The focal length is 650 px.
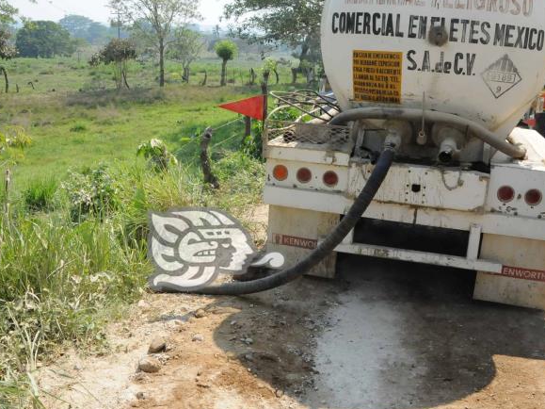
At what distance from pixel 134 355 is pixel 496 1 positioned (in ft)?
10.3

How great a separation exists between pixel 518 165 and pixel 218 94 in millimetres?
28105

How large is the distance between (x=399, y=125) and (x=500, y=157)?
2.44ft

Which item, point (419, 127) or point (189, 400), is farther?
point (419, 127)

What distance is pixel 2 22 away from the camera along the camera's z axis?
31.8 metres

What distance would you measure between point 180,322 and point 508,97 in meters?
2.65

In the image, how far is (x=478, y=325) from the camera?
440cm

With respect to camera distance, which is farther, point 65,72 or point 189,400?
point 65,72

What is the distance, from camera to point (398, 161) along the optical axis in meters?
4.55

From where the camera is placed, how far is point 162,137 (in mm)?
20059

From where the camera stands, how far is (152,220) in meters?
5.58

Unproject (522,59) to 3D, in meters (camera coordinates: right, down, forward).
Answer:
(1.65, -0.95, 4.26)

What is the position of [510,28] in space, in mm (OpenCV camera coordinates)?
(1543, -1137, 4176)

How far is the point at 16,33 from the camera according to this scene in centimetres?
7879

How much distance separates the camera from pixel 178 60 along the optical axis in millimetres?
49142

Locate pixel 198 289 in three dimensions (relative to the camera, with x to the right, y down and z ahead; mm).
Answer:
(-530, 608, 4643)

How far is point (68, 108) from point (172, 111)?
15.6ft

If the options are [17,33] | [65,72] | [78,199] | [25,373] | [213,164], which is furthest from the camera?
[17,33]

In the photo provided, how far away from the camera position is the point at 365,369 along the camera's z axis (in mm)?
3744

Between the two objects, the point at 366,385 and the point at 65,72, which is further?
the point at 65,72

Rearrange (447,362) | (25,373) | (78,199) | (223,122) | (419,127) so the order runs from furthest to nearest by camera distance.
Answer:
(223,122), (78,199), (419,127), (447,362), (25,373)

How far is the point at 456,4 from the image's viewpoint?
13.6 feet

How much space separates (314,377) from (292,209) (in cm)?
153
